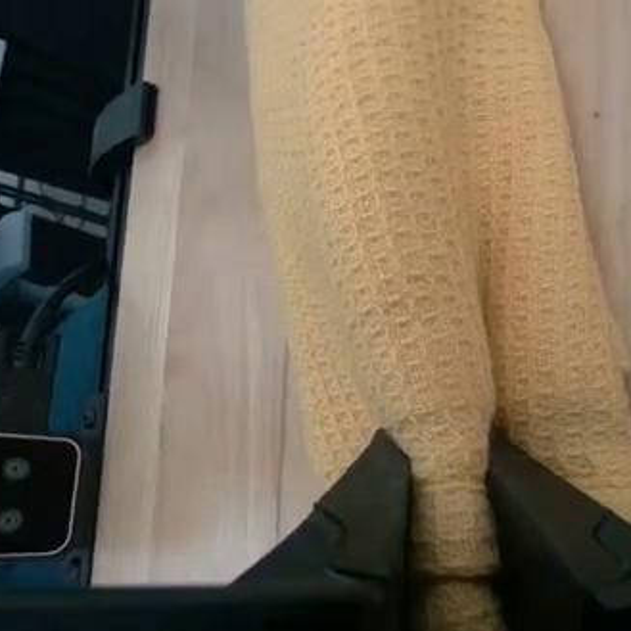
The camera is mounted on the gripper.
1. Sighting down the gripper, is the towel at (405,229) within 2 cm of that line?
no
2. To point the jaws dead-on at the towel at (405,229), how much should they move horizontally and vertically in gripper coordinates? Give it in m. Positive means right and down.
-0.008, -0.038
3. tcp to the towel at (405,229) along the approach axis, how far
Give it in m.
0.006
